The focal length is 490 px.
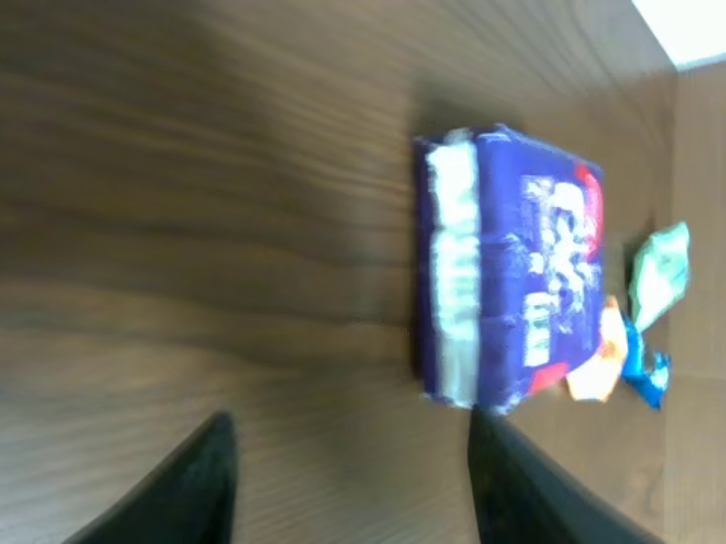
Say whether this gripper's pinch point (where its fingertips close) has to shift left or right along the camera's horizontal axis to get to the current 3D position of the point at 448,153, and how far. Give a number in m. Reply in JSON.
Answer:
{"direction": "right", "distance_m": 0.044}

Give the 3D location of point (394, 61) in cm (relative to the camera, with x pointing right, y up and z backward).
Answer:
(1.5, 10.4, -24.1)

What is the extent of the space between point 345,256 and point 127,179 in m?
0.098

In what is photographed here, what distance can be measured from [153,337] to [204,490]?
0.331 feet

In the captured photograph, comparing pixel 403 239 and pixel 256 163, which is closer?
pixel 256 163

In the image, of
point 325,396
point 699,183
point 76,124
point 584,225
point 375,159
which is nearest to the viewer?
point 76,124

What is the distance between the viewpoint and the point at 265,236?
0.614ft

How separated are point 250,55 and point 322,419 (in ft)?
0.490

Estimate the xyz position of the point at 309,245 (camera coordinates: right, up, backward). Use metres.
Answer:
(-0.023, 0.011, -0.203)

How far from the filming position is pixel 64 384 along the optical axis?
0.136 meters

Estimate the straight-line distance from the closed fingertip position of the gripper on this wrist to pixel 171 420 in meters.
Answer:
0.089

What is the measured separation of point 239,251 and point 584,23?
39.7 centimetres

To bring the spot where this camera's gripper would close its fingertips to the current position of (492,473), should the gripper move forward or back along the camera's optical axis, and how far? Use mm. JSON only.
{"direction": "back", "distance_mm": 20}

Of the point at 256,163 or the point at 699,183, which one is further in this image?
the point at 699,183

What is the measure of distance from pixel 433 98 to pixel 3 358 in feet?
0.743

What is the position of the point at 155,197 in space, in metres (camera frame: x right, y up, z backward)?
(-0.067, 0.024, -0.155)

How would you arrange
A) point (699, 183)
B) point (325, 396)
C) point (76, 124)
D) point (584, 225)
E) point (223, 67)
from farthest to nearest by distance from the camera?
point (699, 183) > point (584, 225) > point (325, 396) > point (223, 67) > point (76, 124)

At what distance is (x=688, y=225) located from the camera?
0.638 metres

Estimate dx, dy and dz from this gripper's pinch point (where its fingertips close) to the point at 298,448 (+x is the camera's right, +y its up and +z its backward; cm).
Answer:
(-2.2, -3.8, -10.5)

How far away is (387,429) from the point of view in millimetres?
241

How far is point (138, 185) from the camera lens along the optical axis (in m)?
0.151

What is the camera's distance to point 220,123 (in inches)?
6.78

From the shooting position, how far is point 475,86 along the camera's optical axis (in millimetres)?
297

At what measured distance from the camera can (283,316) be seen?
0.194 meters

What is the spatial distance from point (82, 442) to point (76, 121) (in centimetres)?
9.4

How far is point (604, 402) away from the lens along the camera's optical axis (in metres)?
0.470

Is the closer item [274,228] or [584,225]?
[274,228]
